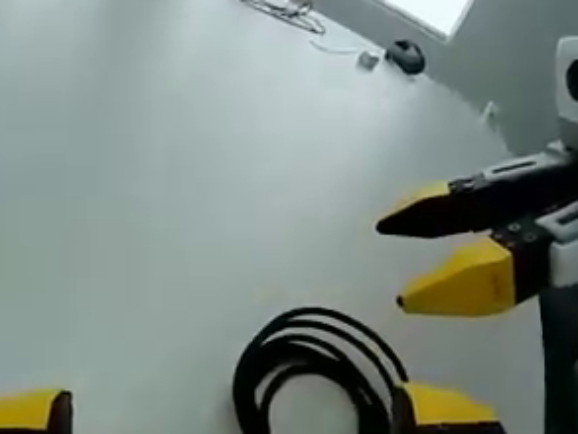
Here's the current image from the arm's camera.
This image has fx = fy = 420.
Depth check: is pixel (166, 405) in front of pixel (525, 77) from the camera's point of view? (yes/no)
Yes.
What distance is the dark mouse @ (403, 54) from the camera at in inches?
Maybe 51.7 inches.
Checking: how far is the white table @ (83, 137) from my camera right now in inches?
It's about 12.1 inches away.
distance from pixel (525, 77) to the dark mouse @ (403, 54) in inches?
The distance is about 35.6 inches.
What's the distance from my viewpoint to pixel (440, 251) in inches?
About 16.9 inches.
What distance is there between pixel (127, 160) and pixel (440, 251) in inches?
The distance is about 12.9 inches.
